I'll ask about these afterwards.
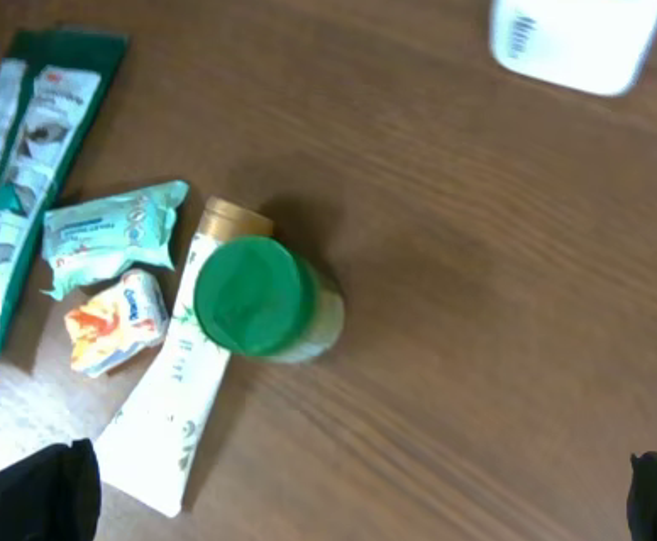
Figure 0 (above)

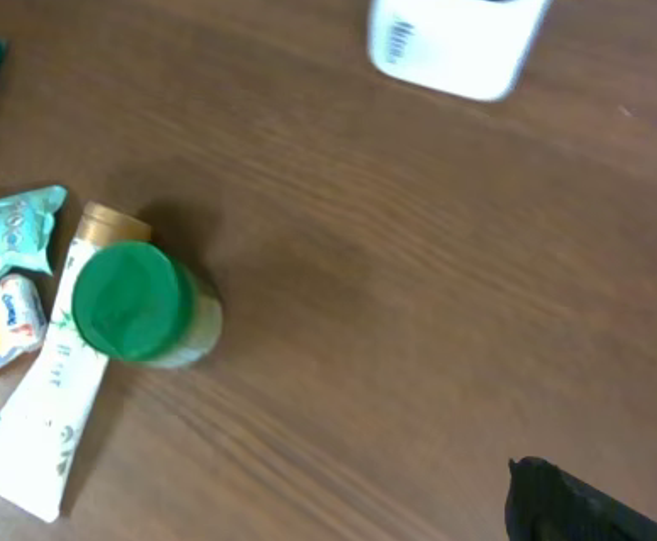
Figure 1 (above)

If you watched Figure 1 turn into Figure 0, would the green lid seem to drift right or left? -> right
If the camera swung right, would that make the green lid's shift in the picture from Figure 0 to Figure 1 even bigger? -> yes
